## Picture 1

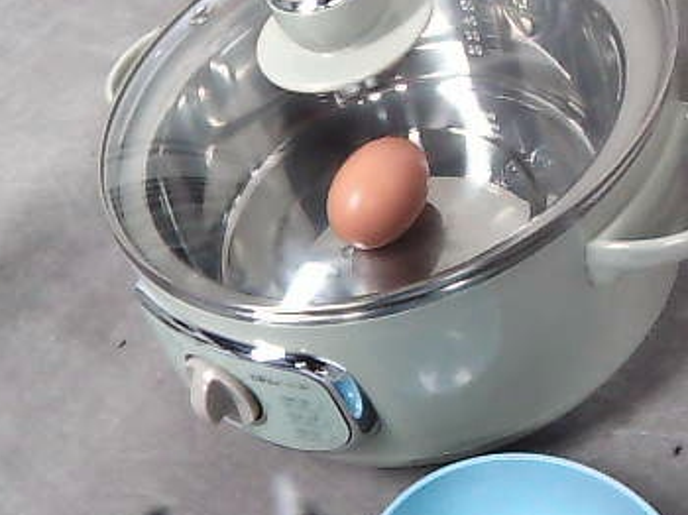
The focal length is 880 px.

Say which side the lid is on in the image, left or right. Right
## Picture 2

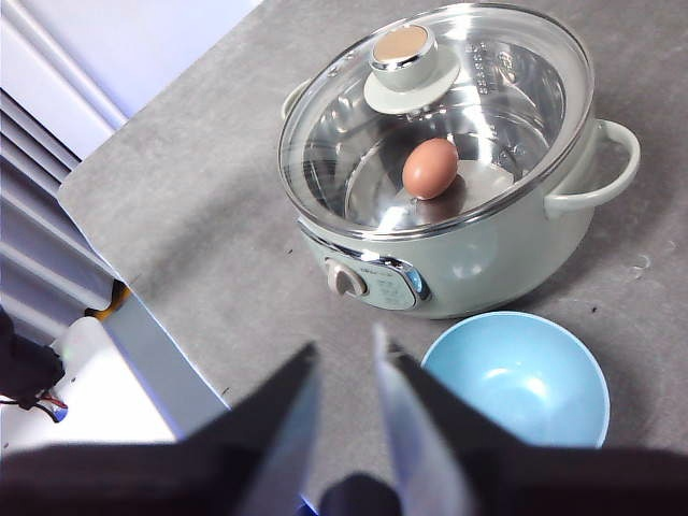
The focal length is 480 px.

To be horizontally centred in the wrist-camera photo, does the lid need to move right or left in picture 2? Left
